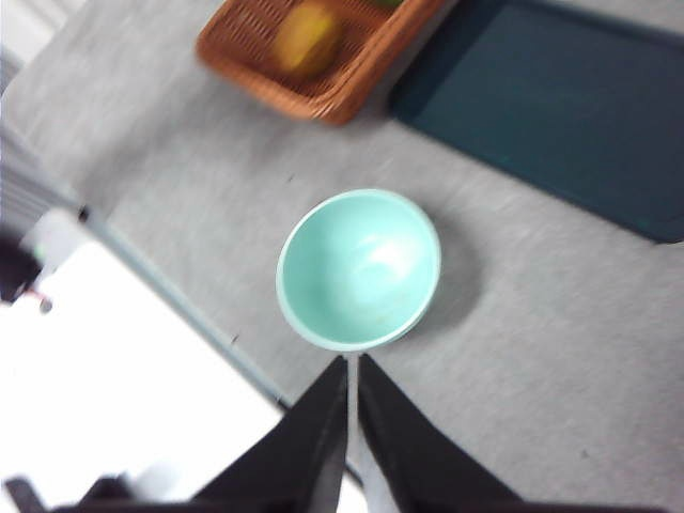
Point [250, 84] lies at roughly 433 mm from the camera.
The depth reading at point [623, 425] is 301 mm.
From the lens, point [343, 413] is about 103 mm away.
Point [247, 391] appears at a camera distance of 391 mm.
